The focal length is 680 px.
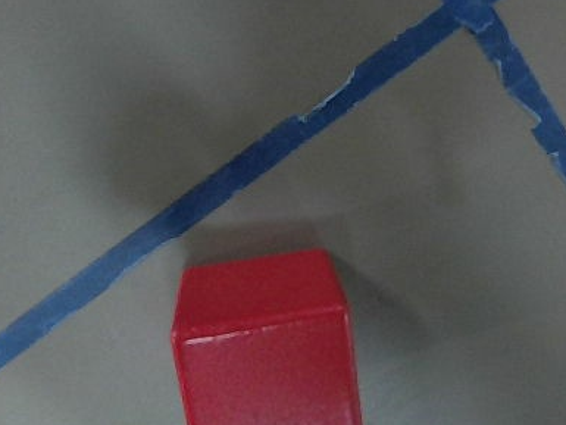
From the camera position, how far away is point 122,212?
21.9 cm

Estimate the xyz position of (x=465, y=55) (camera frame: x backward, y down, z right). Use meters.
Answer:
(-0.212, -0.049, 0.057)

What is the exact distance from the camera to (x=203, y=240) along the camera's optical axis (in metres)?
0.224

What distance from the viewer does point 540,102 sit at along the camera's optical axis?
218 millimetres

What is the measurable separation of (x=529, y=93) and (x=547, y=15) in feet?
0.080

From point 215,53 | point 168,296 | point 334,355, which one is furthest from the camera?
point 168,296

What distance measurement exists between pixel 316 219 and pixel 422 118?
0.047m

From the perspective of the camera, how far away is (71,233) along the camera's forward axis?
22.0cm

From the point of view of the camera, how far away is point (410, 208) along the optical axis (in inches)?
8.87

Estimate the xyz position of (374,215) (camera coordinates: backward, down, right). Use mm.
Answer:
(-225, 1, 30)

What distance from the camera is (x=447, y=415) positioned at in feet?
0.816

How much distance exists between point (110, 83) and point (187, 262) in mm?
62

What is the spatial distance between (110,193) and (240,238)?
44mm

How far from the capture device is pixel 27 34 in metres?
0.202

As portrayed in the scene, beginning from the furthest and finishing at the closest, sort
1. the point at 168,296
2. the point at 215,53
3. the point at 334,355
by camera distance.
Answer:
the point at 168,296, the point at 215,53, the point at 334,355

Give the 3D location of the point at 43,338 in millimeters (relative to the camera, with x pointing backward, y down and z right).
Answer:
(-229, 42, -80)

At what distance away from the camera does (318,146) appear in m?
0.217

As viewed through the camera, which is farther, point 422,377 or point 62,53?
point 422,377

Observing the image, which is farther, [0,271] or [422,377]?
[422,377]

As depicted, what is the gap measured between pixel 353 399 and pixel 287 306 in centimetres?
3.2

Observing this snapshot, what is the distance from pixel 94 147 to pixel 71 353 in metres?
0.072

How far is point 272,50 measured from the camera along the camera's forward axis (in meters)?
0.208
